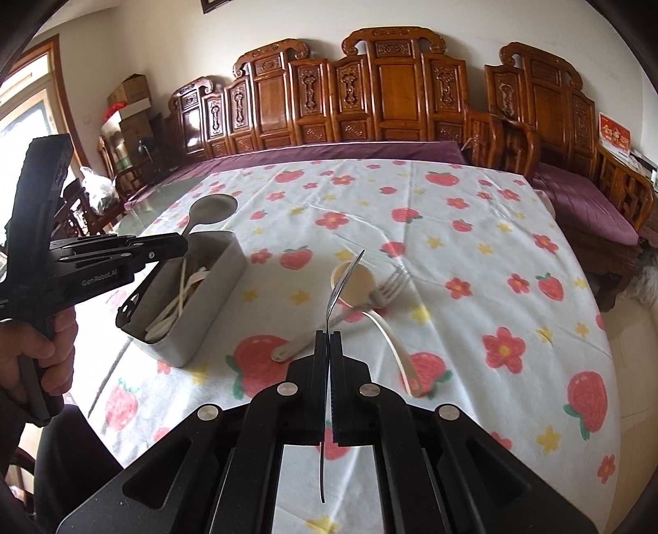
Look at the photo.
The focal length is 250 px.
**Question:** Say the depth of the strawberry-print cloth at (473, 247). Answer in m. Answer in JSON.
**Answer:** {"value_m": 0.33}

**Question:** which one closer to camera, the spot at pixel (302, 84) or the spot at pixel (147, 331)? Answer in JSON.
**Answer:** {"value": "spot at pixel (147, 331)"}

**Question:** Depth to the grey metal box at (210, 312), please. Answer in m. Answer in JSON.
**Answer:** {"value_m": 0.30}

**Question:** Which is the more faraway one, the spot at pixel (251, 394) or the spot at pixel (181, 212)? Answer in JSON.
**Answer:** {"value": "spot at pixel (181, 212)"}

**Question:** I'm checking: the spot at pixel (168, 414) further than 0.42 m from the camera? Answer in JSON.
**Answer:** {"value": false}

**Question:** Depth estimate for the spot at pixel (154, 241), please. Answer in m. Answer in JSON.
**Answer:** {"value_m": 0.16}

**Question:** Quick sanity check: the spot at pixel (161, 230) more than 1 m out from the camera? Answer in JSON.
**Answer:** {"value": false}

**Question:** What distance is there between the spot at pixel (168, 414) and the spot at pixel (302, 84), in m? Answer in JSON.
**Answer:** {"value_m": 1.47}

